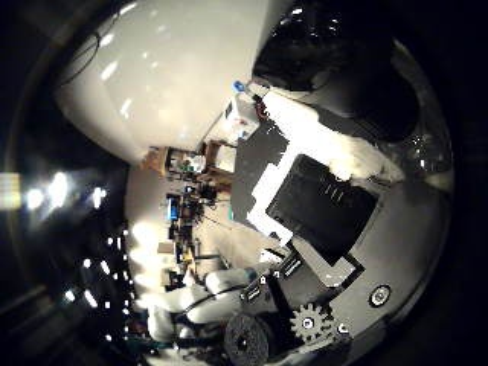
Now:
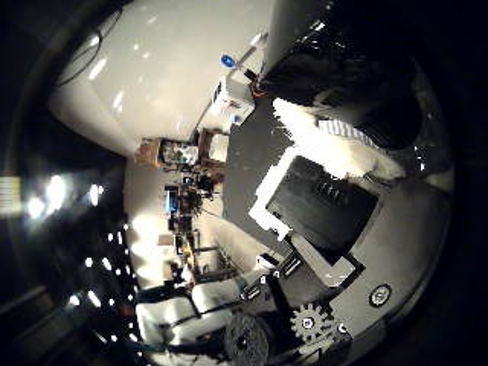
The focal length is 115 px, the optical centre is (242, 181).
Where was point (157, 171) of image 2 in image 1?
[162, 180]
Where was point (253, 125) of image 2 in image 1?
[259, 139]
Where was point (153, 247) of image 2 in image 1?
[152, 255]
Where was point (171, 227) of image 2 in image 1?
[171, 236]
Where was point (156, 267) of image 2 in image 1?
[154, 275]
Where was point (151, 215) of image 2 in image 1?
[152, 223]
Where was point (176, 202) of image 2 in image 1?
[177, 210]
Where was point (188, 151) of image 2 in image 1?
[196, 160]
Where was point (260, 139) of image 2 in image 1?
[264, 151]
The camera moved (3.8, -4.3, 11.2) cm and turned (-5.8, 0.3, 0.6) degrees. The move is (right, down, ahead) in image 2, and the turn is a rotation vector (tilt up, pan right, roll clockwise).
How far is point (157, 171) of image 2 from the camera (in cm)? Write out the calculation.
In image 1: (162, 180)
Lens distortion: too large to triangulate
Depth by eye: about 480.6 cm
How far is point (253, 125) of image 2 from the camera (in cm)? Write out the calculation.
In image 1: (259, 139)
Lens distortion: small
Corrected for the turn = (259, 139) rotated by (5.8, -0.3, -0.6) degrees = (259, 125)
Disparity in x = 259 - 253 = 6 px, too small to triangulate
Depth by eye: about 53.5 cm
